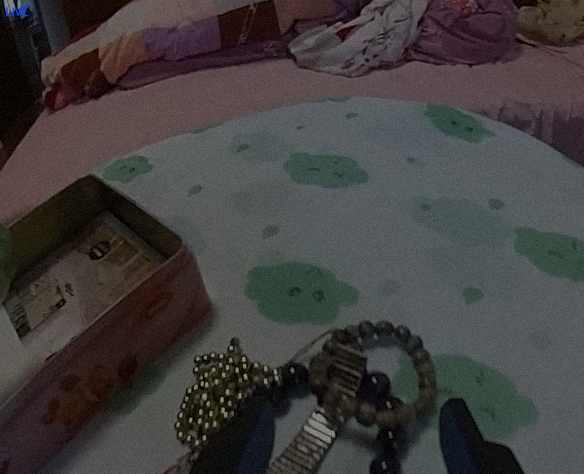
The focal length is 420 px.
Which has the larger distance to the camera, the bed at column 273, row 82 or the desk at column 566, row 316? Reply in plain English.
Between the bed at column 273, row 82 and the desk at column 566, row 316, the greater distance from the camera belongs to the bed.
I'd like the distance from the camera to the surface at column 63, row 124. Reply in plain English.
Looking through the camera, the surface at column 63, row 124 is about 103.9 cm away.
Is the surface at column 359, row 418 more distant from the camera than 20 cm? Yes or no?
No.
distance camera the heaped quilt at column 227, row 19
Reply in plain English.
In this image, the depth of the heaped quilt at column 227, row 19 is roughly 99.4 cm.
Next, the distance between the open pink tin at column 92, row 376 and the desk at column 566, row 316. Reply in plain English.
Taking depth into account, the open pink tin at column 92, row 376 and the desk at column 566, row 316 are 25.4 cm apart.
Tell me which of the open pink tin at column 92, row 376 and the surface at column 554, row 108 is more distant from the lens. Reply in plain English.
Of the open pink tin at column 92, row 376 and the surface at column 554, row 108, the more remote from the camera is the surface at column 554, row 108.
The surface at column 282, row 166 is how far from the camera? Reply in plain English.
The distance from the camera to the surface at column 282, row 166 is 33.3 cm.
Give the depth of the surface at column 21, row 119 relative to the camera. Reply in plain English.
From the look of it, the surface at column 21, row 119 is 306.0 cm from the camera.
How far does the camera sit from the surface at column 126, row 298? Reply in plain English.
The surface at column 126, row 298 sits 18.9 cm from the camera.
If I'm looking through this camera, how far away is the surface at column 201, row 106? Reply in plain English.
The camera depth at the surface at column 201, row 106 is 88.4 cm.
